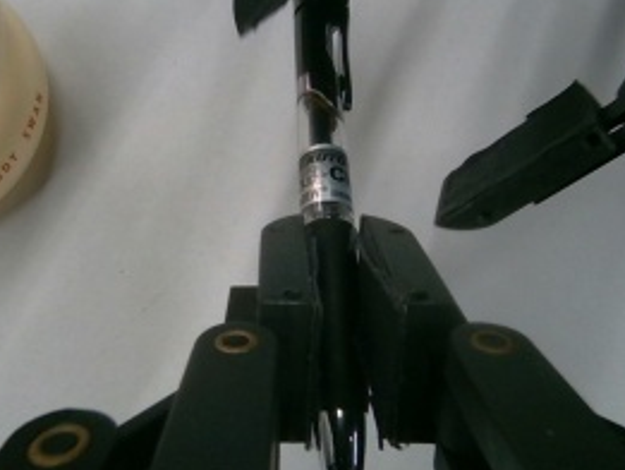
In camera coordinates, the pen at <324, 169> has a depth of 9.7 cm.
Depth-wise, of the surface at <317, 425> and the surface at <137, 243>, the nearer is the surface at <317, 425>.
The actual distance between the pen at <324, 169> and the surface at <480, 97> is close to 13.5 cm.
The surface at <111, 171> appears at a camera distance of 18.9 cm.
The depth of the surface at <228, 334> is 7.2 cm.
